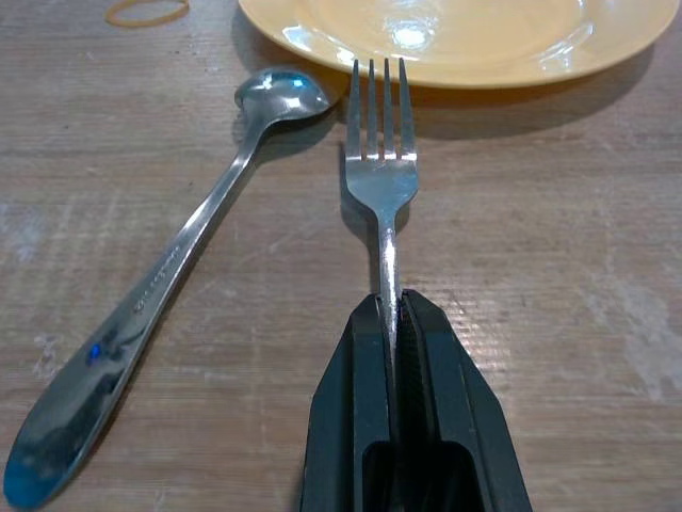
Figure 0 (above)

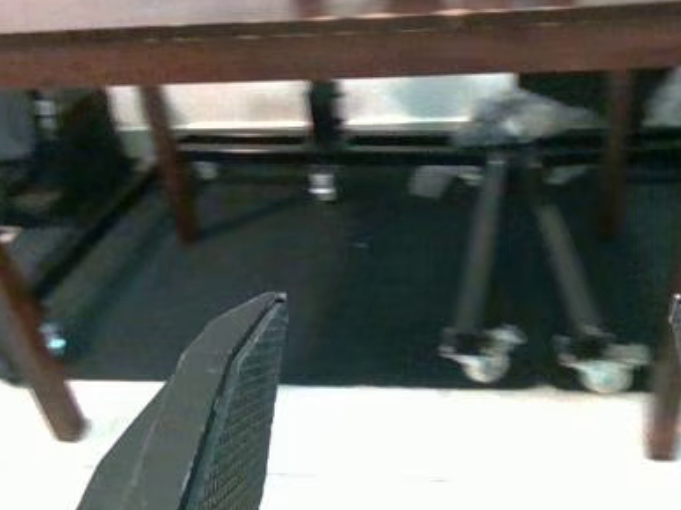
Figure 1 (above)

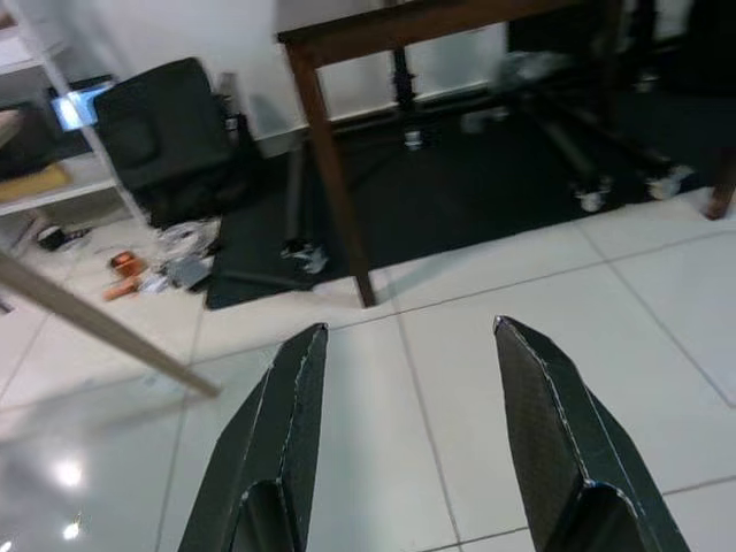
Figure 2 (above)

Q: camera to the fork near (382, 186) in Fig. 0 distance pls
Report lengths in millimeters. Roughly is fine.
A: Approx. 127 millimeters.
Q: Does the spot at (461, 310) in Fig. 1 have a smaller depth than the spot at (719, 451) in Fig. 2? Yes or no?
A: No.
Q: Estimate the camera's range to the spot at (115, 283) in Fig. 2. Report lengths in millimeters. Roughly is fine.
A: Approx. 1469 millimeters.
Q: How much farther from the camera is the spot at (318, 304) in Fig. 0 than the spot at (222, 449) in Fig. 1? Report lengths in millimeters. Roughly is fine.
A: 39 millimeters.
